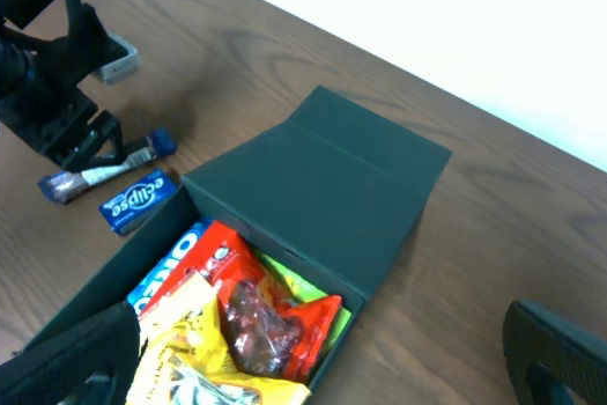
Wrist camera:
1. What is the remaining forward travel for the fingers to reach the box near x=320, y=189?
Close to 293 millimeters.
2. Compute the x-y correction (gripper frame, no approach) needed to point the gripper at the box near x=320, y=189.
Move the gripper 3 millimeters to the right and 89 millimeters down.
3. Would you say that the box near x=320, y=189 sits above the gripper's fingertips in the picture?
Yes.
